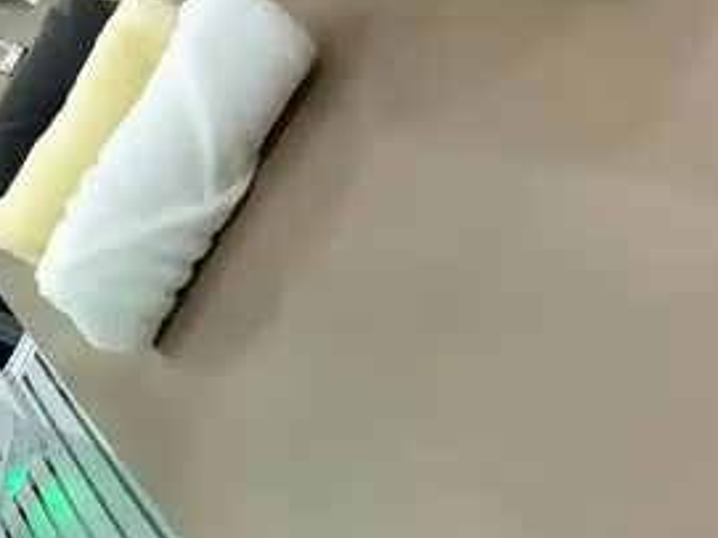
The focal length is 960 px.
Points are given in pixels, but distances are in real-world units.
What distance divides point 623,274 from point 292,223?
21.2 centimetres

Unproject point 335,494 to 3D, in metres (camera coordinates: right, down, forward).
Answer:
(-0.009, 0.092, 0.389)

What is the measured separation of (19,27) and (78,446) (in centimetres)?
145.8

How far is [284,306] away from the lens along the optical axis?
47.5 centimetres

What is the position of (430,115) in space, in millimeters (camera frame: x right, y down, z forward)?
(35, -74, 461)

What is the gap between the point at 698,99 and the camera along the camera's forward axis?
13.71 inches

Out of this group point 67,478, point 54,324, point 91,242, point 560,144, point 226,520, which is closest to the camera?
point 560,144

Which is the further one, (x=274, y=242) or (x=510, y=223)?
(x=274, y=242)

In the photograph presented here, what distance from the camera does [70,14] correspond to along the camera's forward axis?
77.9 centimetres

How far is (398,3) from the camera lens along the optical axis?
1.734 feet

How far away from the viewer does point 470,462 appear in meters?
0.348

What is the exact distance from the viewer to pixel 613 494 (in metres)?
0.299

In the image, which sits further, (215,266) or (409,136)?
(215,266)

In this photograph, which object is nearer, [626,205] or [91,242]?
[626,205]

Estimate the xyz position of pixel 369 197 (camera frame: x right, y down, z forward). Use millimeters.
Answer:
(5, -34, 466)

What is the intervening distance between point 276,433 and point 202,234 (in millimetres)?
146

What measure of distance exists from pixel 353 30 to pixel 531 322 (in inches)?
10.12

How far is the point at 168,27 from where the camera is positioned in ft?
2.101

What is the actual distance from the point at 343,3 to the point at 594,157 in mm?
257

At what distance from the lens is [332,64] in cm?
55.3

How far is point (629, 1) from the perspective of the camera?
1.304 feet

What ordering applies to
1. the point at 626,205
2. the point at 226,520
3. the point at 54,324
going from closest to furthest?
the point at 626,205 < the point at 226,520 < the point at 54,324

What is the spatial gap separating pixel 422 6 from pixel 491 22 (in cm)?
6.2
